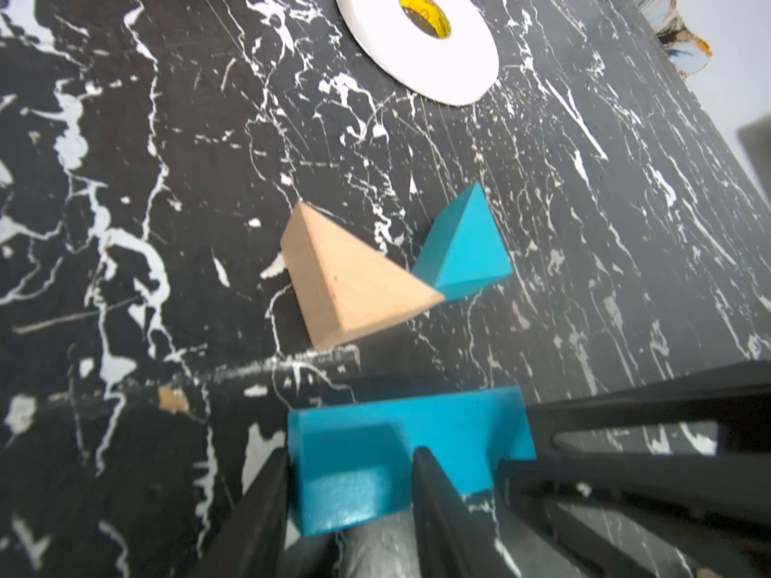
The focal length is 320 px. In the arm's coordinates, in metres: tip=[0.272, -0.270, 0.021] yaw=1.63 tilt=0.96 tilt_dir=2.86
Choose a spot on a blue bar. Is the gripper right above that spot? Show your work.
Blue bar: pixel (402, 426)
Going straight down, the gripper lands at: (354, 464)
Gap right in the image ≈ 0.009 m
Gap up in the image ≈ 0.010 m
Image right, in the arm's axes = (cos(yaw), sin(yaw)) = (cos(1.63), sin(1.63)) = (-0.059, 0.998)
Image up, in the arm's axes = (-sin(yaw), cos(yaw)) = (-0.998, -0.059)
Move = gap right × image right + gap up × image up = 0.009 × (-0.059, 0.998) + 0.010 × (-0.998, -0.059) = (-0.011, 0.008) m
New position = tip + move = (0.272, -0.270) + (-0.011, 0.008) = (0.261, -0.262) m
Distance to move = √((-0.011)² + 0.008²) = 0.014 m
Lined up (within 0.02 m)? 0.014 < 0.02, so yes
